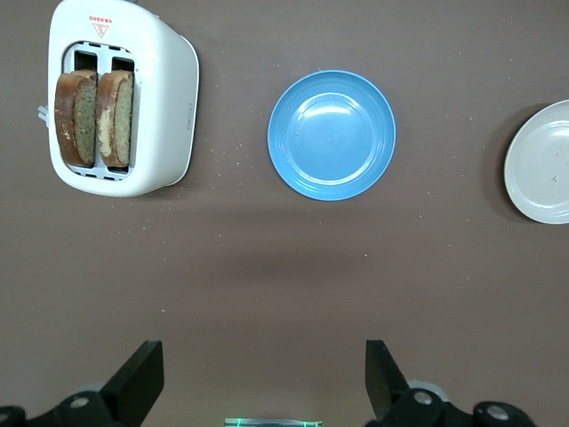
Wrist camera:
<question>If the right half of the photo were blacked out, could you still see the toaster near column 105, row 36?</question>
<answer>yes</answer>
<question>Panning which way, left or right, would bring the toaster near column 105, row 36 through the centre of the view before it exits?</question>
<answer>left</answer>
